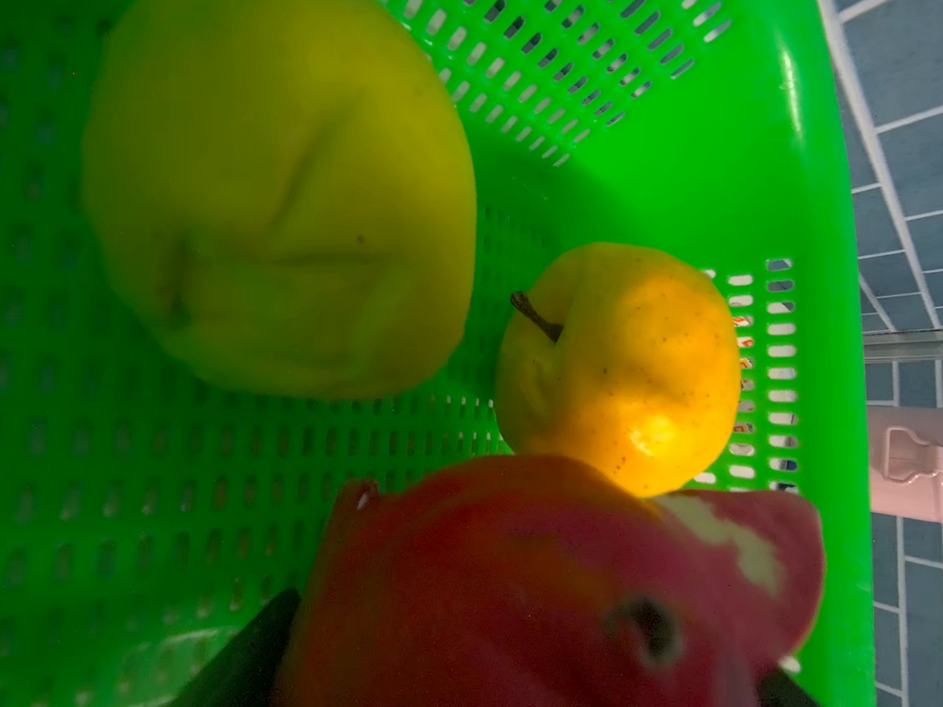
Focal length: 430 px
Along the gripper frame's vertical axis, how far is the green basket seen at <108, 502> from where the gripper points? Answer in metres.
up 0.021 m
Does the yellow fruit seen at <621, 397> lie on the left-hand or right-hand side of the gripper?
right
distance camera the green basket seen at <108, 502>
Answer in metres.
0.092 m
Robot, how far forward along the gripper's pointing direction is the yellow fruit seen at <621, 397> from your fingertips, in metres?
0.035 m
